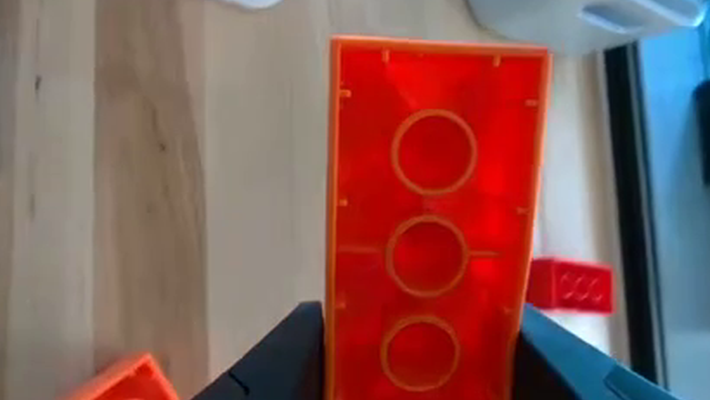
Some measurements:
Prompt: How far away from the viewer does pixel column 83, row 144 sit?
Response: 203 millimetres.

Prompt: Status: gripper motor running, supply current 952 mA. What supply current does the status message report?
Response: The reported supply current is 952 mA.

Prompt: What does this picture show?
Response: It shows a close view of a red-orange toy brick at a gripper's dark fingers, above a wooden surface with other red pieces nearby.

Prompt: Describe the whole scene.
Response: A hollow red-orange toy brick with three rings inside is seen up close, with dark gripper fingers at the bottom of the view. Below it is a light wooden surface with a smaller red brick to the right and part of another orange-red object at the lower left. Part of a whitish object shows at the top right, beside a dark strip and a blue-grey area along the right edge.

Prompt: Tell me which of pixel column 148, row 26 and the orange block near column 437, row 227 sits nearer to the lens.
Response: The orange block near column 437, row 227.

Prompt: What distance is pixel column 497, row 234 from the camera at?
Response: 84 millimetres.

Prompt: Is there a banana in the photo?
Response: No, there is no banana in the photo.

